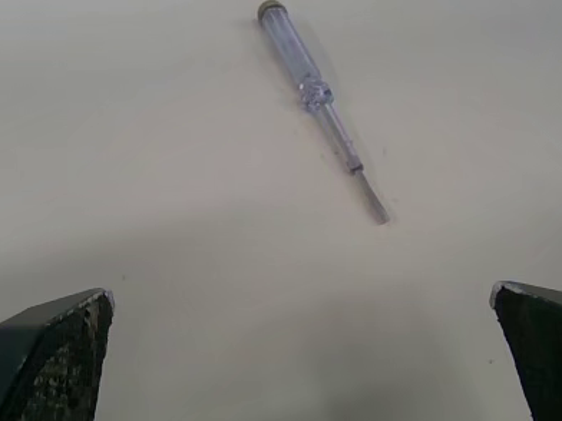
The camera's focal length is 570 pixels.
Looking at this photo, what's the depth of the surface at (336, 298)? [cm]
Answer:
15.1 cm
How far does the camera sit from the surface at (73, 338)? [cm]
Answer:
8.0 cm
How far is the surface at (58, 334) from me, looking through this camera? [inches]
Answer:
2.9 in
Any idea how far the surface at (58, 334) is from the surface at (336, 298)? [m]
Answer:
0.090 m
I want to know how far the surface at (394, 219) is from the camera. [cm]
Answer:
17.3 cm
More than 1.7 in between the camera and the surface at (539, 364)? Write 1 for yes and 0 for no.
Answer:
1
